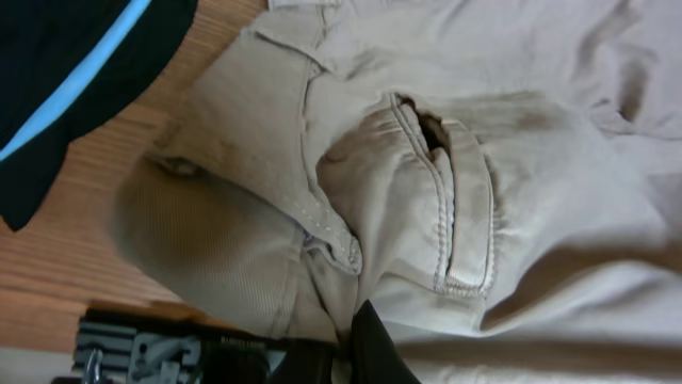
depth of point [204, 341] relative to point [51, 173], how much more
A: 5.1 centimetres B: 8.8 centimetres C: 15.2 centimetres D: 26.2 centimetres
A
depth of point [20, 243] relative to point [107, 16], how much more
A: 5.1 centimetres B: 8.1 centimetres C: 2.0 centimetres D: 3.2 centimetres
A
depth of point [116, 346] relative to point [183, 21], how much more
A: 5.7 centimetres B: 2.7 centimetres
A
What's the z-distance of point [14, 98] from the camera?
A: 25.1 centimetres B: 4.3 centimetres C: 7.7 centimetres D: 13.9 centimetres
A
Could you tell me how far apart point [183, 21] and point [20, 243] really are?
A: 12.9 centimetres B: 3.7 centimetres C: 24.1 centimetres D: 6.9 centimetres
C
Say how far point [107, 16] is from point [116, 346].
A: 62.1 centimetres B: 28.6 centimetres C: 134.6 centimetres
B
